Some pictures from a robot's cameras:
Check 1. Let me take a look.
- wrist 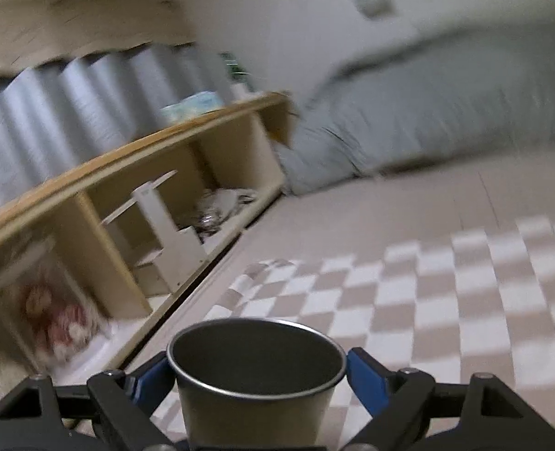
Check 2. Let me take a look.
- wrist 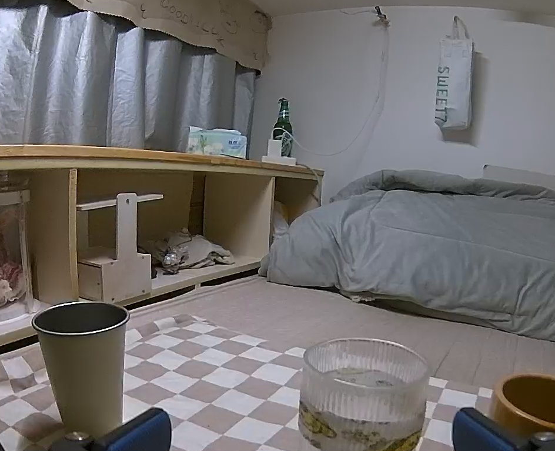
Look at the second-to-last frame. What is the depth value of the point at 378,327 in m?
0.285

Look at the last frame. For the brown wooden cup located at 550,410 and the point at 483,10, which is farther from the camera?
point at 483,10

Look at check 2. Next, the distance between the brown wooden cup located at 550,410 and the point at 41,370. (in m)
0.559

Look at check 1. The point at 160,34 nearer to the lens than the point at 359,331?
no

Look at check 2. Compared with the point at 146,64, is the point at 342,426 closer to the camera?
yes

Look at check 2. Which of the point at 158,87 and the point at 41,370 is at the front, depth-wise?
point at 41,370

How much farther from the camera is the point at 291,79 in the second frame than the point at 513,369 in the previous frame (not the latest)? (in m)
1.477

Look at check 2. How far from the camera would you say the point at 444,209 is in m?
1.162

